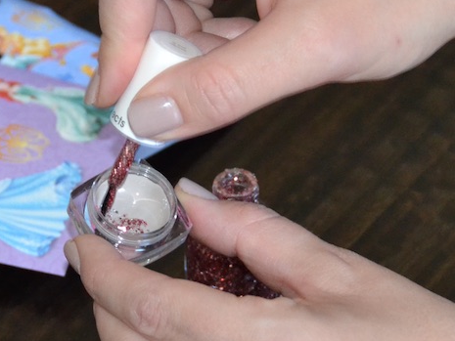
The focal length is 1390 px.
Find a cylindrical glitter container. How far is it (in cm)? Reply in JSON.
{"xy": [220, 263], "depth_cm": 38.3}
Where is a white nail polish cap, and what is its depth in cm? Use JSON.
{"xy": [149, 69], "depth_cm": 35.0}
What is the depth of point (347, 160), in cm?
43.1
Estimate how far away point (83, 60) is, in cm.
47.6
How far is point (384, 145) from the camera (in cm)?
43.5
